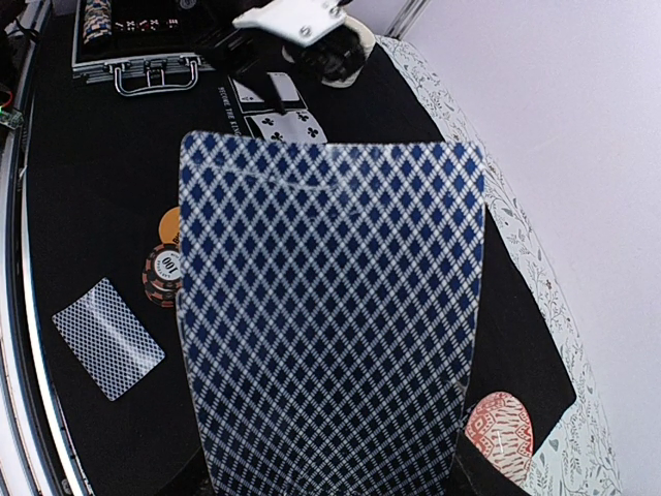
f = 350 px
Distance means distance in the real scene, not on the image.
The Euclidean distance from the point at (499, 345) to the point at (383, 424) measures 42 centimeters.
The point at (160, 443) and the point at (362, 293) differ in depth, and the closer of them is the point at (362, 293).
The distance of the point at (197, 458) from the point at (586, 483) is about 66 centimeters.
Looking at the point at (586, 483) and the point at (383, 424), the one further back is the point at (586, 483).
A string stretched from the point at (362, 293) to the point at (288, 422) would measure 3 centimeters.
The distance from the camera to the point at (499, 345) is 41 centimeters.
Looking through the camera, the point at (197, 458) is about 7 centimeters away.
